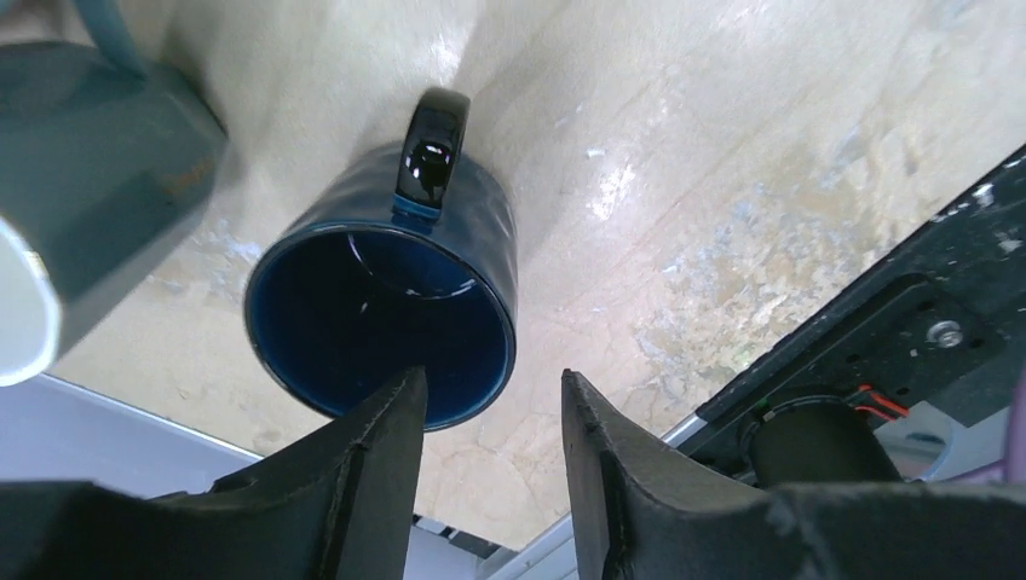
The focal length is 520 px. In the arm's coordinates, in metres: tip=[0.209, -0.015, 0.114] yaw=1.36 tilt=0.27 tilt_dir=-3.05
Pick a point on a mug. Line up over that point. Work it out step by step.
Mug: pixel (382, 284)
Spot straight below the gripper: (500, 334)
Error right in the picture ~ -0.065 m
Error up in the picture ~ -0.033 m, after correcting for the viewing angle (in raw pixels, the point is above the landing spot)
Picture right, in the arm's axes = (cos(yaw), sin(yaw)) = (cos(1.36), sin(1.36)) = (0.209, 0.978)
Picture up, in the arm's axes = (-sin(yaw), cos(yaw)) = (-0.978, 0.209)
Move = error right * picture right + error up * picture up = -0.065 * (0.209, 0.978) + (-0.033) * (-0.978, 0.209) = (0.019, -0.070) m
Target = tip + move = (0.209, -0.015) + (0.019, -0.070) = (0.228, -0.085) m
Distance to move = sqrt(0.019**2 + (-0.070)**2) = 0.073 m
Lined up to begin with (within 0.02 m)? 0.073 >= 0.02, so no
